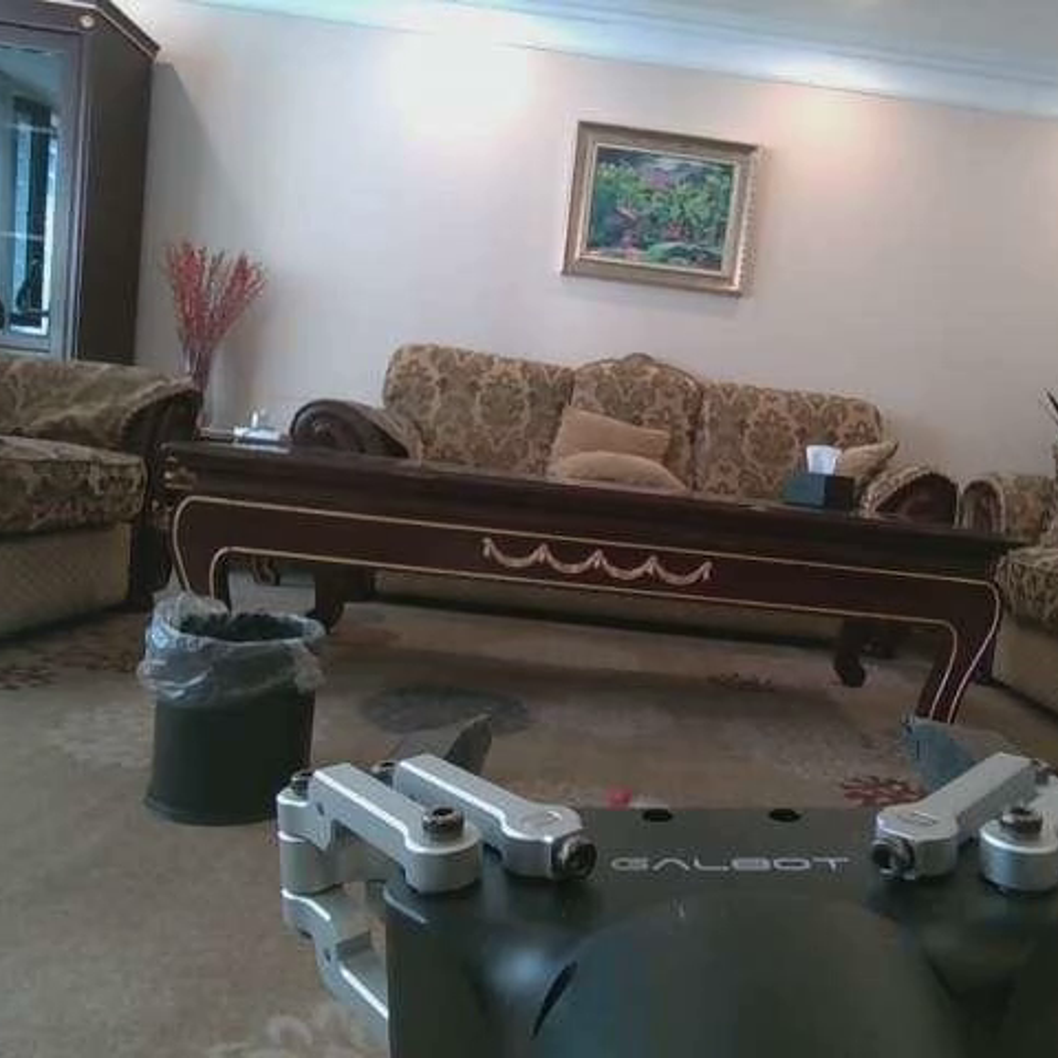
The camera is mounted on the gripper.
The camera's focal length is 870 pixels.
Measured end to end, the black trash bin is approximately 333 mm.
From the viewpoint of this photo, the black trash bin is 1183 mm away.
